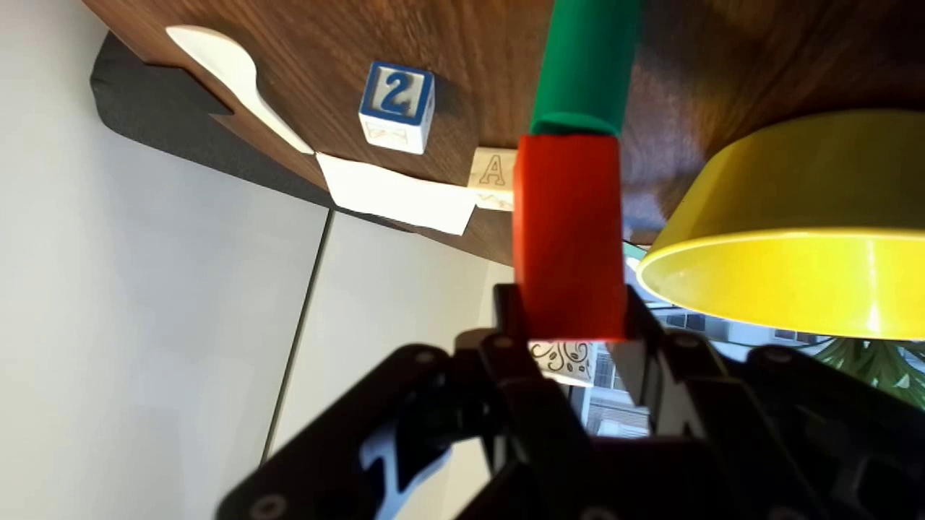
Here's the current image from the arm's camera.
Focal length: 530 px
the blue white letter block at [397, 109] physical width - 33 mm
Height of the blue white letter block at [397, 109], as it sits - 31 mm
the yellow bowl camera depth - 181 mm
